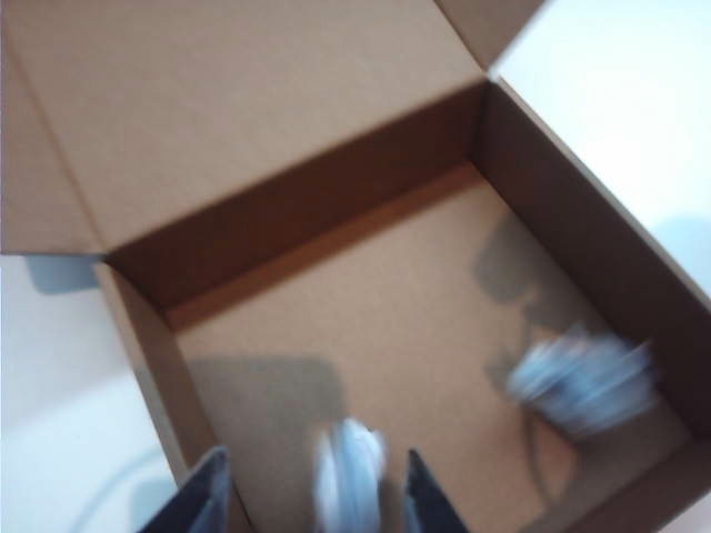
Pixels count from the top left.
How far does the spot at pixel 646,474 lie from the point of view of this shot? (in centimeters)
22.6 centimeters
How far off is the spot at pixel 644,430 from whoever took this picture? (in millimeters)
237 millimeters
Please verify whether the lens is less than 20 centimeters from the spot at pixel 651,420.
nope
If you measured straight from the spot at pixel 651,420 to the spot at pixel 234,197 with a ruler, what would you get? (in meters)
0.220 meters
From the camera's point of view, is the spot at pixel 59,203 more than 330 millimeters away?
nope
